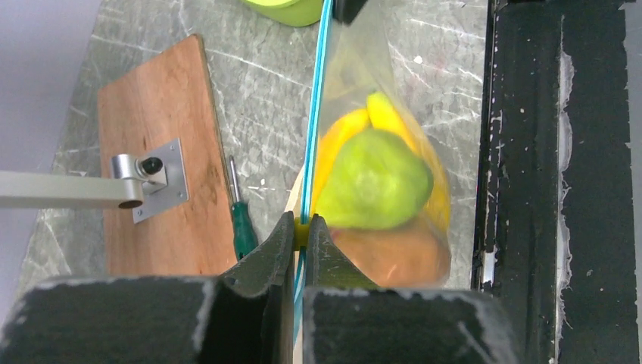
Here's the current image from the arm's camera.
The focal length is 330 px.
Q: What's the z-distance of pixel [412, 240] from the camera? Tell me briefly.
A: The camera sees pixel [412, 240] at a depth of 22.1 cm.
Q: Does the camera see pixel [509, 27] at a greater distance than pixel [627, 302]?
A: yes
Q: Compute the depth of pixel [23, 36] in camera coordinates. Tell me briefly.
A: From the viewpoint of this photo, pixel [23, 36] is 55.2 cm away.
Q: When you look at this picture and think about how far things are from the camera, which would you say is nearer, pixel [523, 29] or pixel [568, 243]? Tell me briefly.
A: From the camera's viewpoint, the closer of pixel [523, 29] and pixel [568, 243] is pixel [568, 243].
